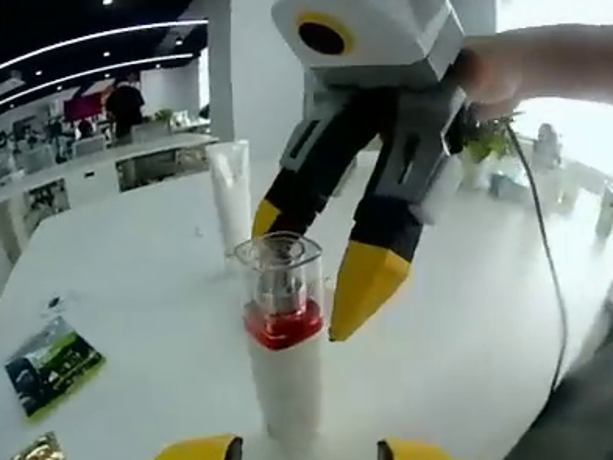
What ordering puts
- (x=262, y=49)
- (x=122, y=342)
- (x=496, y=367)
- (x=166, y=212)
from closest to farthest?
(x=496, y=367) < (x=122, y=342) < (x=166, y=212) < (x=262, y=49)

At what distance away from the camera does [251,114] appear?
9.063ft

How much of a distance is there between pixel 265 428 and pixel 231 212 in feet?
0.90

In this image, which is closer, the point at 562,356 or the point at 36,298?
the point at 562,356

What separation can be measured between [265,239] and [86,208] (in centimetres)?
100.6

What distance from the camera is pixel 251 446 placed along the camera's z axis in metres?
0.22

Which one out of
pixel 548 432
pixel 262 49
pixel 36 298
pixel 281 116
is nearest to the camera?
pixel 548 432

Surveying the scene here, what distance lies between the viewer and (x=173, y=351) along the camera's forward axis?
0.32 m

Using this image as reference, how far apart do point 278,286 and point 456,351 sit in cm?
25.4

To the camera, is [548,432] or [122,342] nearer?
[548,432]

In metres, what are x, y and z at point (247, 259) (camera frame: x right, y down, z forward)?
(-0.029, 0.014, 0.158)

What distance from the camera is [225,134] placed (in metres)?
2.86

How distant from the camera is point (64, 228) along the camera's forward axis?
0.74 metres

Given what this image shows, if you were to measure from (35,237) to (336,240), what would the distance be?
83.6 centimetres

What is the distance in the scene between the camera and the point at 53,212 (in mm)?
3497

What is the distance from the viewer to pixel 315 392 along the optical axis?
19.2cm

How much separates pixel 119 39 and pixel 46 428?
6036 mm

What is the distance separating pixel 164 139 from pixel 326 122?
3.14m

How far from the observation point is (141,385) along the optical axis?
271 mm

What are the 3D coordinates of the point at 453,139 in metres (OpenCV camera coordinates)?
(0.068, -0.045, 0.142)

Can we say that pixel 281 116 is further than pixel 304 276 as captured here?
Yes

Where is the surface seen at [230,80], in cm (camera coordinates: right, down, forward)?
(-63.9, -129.7, 256.0)

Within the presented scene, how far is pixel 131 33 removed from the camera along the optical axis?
4154 mm
